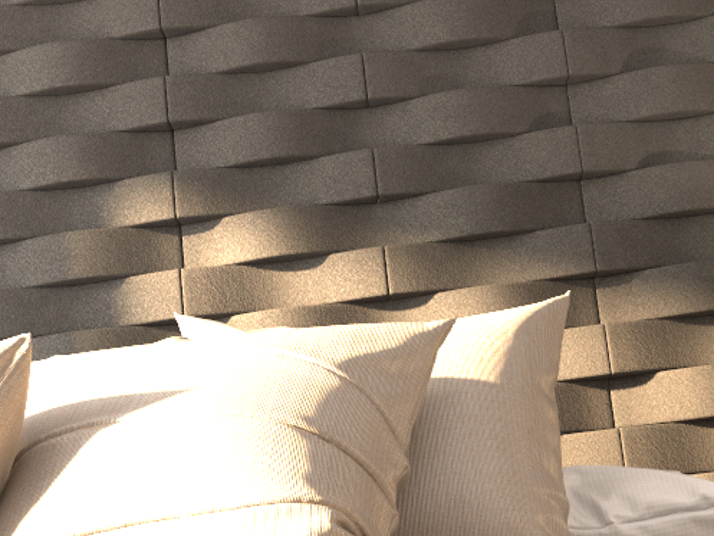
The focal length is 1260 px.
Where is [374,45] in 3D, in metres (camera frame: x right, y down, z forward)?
(0.04, -0.45, 2.59)

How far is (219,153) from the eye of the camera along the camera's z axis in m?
2.53

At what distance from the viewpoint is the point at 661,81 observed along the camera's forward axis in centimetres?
250

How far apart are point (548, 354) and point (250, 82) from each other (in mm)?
993

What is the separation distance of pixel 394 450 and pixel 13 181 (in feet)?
4.37

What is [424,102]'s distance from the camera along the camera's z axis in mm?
2528

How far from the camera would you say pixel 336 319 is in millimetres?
2443

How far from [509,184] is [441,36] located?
332mm

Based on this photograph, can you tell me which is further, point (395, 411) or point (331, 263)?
point (331, 263)

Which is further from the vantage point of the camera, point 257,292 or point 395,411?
point 257,292

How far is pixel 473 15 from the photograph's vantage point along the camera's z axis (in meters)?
2.55

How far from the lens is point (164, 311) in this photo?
2450 millimetres

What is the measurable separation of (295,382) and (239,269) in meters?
1.02

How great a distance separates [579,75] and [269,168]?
2.11 ft

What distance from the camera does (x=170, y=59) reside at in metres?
2.61

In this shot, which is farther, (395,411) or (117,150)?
(117,150)

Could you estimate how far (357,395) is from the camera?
1500 millimetres

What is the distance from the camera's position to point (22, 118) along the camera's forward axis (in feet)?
8.43

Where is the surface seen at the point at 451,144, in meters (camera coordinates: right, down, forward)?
(0.19, -0.25, 2.53)

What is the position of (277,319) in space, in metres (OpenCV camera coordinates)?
(-0.15, 0.10, 2.43)

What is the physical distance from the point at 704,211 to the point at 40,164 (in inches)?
51.6
